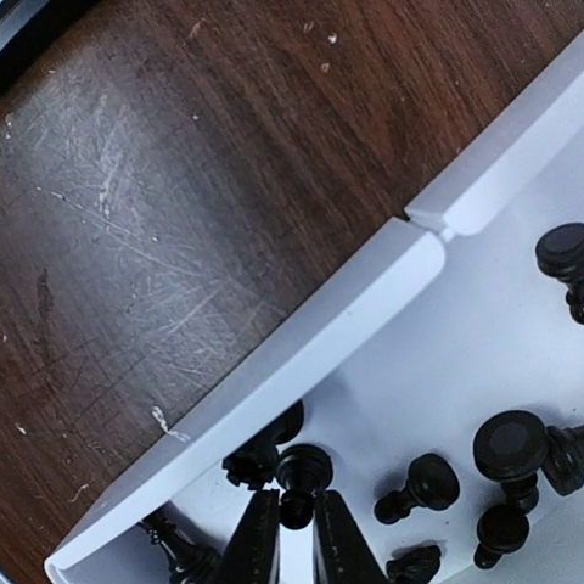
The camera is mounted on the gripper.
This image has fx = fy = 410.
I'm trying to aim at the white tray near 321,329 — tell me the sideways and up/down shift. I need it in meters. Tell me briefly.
Slide 0.003 meters right and 0.058 meters up.
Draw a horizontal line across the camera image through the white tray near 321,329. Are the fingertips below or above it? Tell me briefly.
In the camera image, the fingertips are below the white tray near 321,329.
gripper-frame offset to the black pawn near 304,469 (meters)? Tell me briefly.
That's 0.002 meters right, 0.004 meters up and 0.010 meters forward.
